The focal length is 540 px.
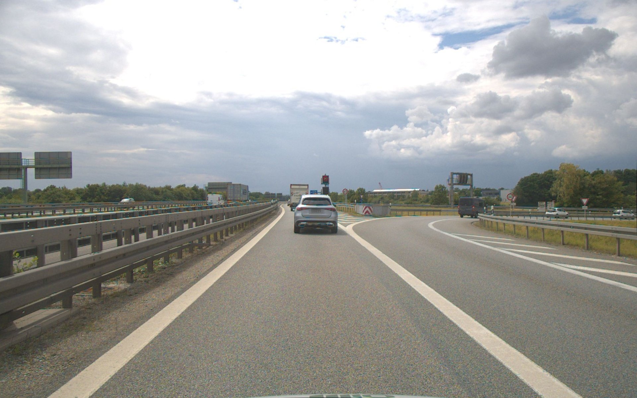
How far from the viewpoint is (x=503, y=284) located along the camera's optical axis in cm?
957

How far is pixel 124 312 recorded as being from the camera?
728 cm

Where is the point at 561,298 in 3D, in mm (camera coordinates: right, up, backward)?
(3731, -1531, -8395)

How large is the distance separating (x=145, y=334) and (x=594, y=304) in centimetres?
624

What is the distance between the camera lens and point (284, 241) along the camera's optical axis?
1859 cm

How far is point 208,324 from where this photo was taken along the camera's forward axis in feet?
21.1

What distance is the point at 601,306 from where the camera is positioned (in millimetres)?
7681

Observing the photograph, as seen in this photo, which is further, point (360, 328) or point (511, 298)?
point (511, 298)

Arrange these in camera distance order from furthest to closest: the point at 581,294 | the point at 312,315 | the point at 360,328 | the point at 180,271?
1. the point at 180,271
2. the point at 581,294
3. the point at 312,315
4. the point at 360,328

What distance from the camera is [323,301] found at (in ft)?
25.8

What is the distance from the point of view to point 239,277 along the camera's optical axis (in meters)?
10.2

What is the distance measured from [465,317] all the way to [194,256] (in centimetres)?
911

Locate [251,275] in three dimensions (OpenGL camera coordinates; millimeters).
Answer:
(-1422, -1486, -10543)

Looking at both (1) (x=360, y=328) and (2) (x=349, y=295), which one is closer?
(1) (x=360, y=328)

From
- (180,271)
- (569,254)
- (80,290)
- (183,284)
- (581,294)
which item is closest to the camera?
(80,290)

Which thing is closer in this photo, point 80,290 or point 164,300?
point 80,290

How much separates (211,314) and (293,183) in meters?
56.8

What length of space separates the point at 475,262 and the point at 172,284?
277 inches

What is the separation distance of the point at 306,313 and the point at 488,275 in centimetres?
494

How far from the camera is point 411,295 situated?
8459 millimetres

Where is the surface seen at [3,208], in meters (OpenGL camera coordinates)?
(-21.87, -0.79, -36.60)

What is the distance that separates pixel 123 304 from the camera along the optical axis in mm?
7808

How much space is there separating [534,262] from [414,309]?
678 cm
